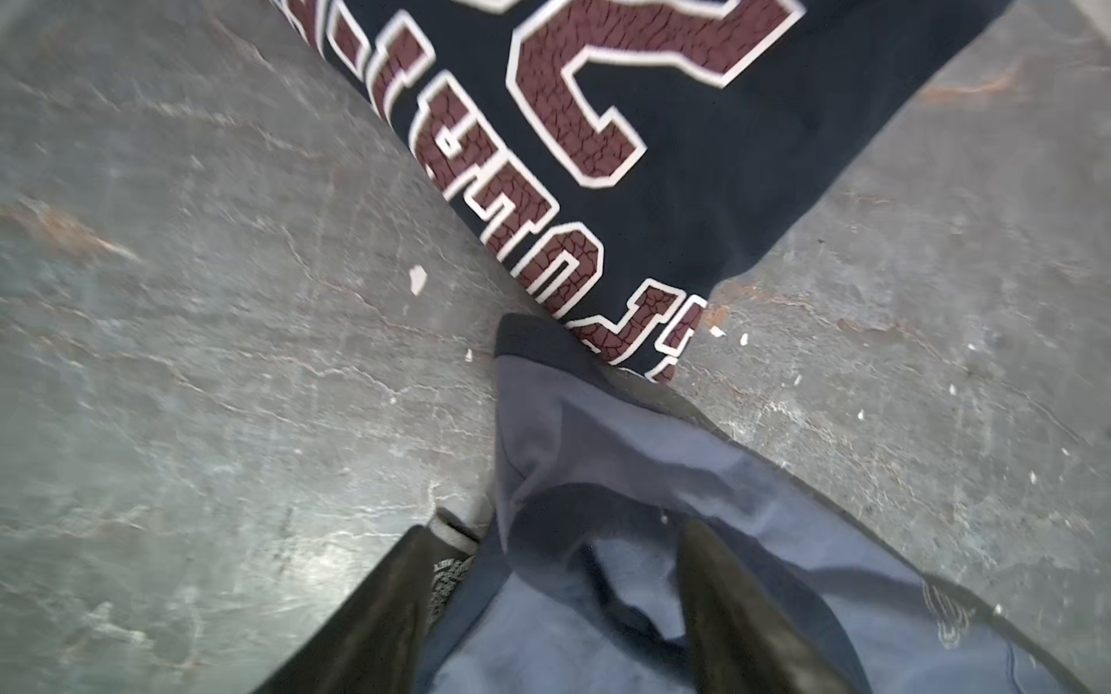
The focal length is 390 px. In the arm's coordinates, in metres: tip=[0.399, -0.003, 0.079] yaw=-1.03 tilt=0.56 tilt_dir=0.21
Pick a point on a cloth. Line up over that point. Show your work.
Cloth: at (631, 136)
Going straight down, the gripper lands at: (517, 480)
Offset right in the picture ≈ 0.038 m
Offset up in the picture ≈ 0.122 m
Picture right, in the arm's axes = (cos(yaw), sin(yaw)) = (cos(-1.03), sin(-1.03)) = (0.515, -0.857)
Picture up, in the arm's axes = (-sin(yaw), cos(yaw)) = (0.857, 0.515)
Move = offset right · picture right + offset up · picture up = 0.038 · (0.515, -0.857) + 0.122 · (0.857, 0.515) = (0.124, 0.030) m
Target = tip + move = (0.399, -0.003) + (0.124, 0.030) = (0.523, 0.027) m
Length of the move = √(0.124² + 0.030²) = 0.128 m
Already lined up (within 0.02 m)? 0.128 ≥ 0.02, so no
